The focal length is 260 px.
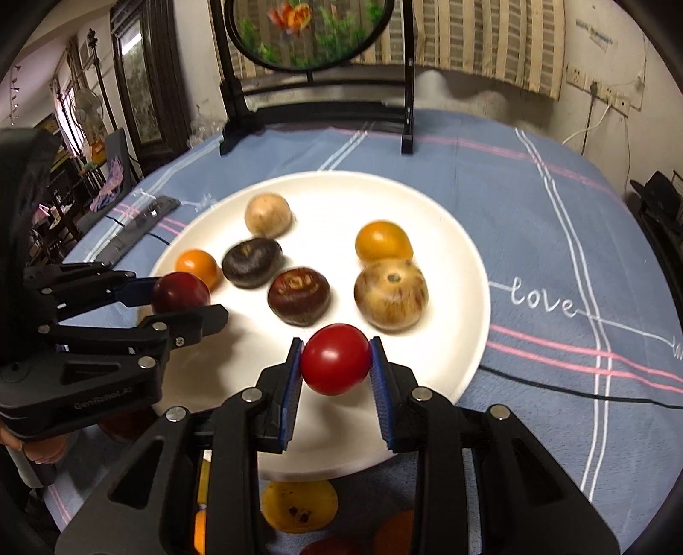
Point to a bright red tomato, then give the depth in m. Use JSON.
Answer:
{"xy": [335, 357], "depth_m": 0.100}

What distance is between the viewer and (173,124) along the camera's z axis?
1085mm

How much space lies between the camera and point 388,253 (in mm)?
171

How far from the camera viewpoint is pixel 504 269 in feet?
0.612

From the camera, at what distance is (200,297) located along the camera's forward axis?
0.136 m

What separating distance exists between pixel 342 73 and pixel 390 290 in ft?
3.418

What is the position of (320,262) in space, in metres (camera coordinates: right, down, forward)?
(-0.014, -0.013, 0.208)

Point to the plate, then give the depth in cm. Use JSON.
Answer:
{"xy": [327, 441], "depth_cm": 11.7}

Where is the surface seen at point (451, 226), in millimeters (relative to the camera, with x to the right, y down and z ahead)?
(85, -40, 183)

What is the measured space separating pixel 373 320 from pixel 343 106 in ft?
1.301

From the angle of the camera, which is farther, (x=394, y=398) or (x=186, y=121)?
(x=186, y=121)

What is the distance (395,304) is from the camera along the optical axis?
0.144 meters

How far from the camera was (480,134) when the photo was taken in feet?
1.201

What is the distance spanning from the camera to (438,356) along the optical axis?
13.9 centimetres

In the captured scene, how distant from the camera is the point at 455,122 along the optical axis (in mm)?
413

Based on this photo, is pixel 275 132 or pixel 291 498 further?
pixel 275 132

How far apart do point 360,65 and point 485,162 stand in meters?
0.766

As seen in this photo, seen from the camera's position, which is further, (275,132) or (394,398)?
(275,132)

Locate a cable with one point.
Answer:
(576, 394)

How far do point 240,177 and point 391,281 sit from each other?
0.922 ft
